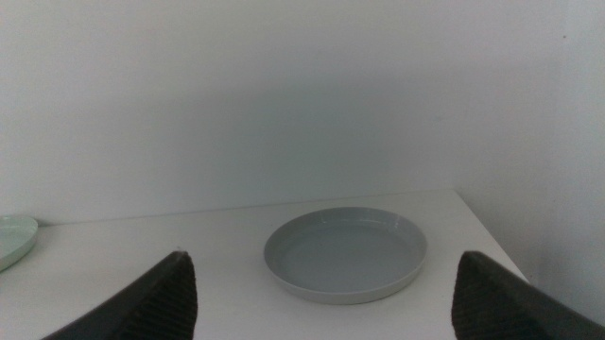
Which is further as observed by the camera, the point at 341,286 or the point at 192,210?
the point at 192,210

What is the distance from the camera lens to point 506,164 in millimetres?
636

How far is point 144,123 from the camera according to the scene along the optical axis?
615 millimetres

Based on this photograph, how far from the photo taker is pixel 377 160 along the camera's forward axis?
2.075ft

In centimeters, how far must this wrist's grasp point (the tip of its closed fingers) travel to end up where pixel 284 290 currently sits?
35.1

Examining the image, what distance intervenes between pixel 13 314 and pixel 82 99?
29.2cm

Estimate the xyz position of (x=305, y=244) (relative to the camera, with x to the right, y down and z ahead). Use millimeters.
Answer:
(12, 91, 537)

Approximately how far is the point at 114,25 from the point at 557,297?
28.77 inches

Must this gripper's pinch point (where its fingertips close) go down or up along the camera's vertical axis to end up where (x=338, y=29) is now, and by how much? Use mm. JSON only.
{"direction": "up", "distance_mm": 221}

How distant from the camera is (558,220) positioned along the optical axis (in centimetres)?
61.5

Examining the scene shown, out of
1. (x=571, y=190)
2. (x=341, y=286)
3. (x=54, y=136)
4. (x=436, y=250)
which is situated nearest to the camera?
(x=341, y=286)

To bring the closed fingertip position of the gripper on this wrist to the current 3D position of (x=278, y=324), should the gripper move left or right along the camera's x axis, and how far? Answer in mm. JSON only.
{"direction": "left", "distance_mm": 24}

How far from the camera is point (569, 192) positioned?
58.4cm

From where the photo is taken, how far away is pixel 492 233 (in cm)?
67.7

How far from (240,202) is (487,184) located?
1.232ft

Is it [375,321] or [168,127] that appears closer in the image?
[375,321]

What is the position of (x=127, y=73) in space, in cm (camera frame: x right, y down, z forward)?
(-23.2, -13.6, 59.0)

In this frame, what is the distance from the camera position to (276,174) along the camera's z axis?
0.641 meters

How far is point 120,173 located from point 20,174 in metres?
0.151

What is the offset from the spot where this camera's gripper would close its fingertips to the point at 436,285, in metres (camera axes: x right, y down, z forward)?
(0.136, 0.084, 0.320)

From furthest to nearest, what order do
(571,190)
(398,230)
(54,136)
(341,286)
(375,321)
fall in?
(54,136)
(571,190)
(398,230)
(341,286)
(375,321)

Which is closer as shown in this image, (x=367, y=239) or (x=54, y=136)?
(x=367, y=239)

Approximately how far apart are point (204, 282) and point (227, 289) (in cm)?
3.3

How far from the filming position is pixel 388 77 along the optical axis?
23.21 inches

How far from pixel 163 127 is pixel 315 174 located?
0.761 ft

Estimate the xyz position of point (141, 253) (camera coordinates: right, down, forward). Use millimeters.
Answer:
(-205, 108, 567)

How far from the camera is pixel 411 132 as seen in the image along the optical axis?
2.028 feet
